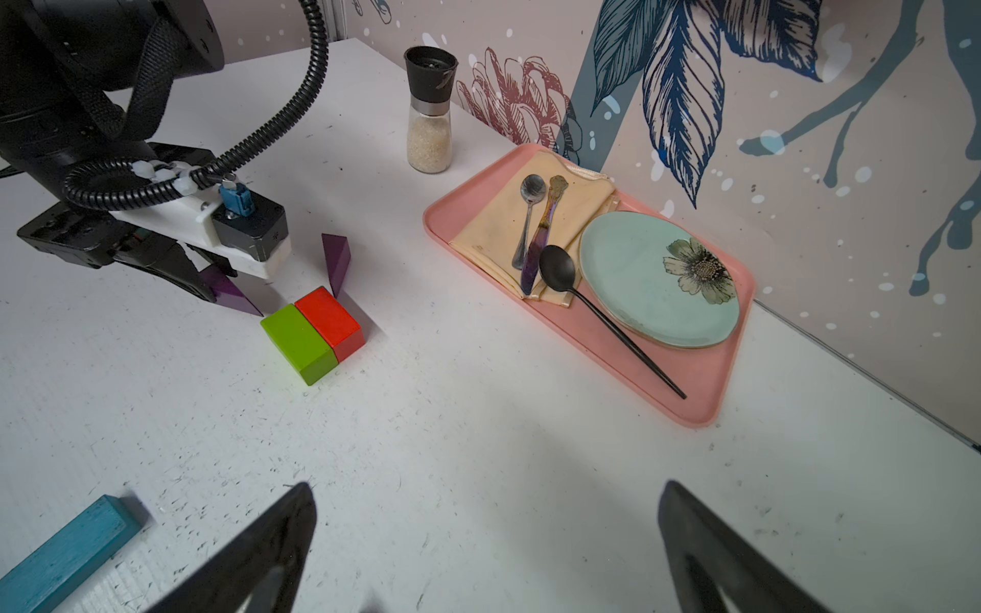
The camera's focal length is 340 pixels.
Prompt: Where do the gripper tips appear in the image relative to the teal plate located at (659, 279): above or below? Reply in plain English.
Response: In the image, the gripper tips are below the teal plate located at (659, 279).

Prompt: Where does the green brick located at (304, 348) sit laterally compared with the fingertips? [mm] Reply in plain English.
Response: I need to move sideways to line up with the green brick located at (304, 348), and the move is 156 mm to the left.

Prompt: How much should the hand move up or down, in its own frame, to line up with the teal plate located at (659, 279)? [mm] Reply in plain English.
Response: The up/down move of the end effector in its own frame that lines it up with the teal plate located at (659, 279) is 79 mm down.

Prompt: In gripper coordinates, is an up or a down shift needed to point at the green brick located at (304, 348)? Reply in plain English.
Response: To aim directly at the green brick located at (304, 348), the end effector must shift, in its own frame, down.

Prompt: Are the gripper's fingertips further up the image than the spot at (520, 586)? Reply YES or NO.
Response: YES.

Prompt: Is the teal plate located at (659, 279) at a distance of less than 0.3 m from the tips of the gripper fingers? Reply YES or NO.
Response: NO

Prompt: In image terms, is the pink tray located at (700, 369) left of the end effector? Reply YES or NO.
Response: NO

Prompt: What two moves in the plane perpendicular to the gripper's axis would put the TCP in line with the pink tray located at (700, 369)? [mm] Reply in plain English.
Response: To center the pink tray located at (700, 369) on the tool axis, the gripper moves 226 mm to the right and 137 mm down.

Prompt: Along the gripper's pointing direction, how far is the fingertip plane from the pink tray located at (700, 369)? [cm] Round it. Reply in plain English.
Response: The pink tray located at (700, 369) lies ahead of the gripper tips, along the gripper axis, by 24 cm.

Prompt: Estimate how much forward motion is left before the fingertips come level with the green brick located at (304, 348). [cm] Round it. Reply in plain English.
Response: The fingertips would draw even with the green brick located at (304, 348) after a forward move of 18 cm.

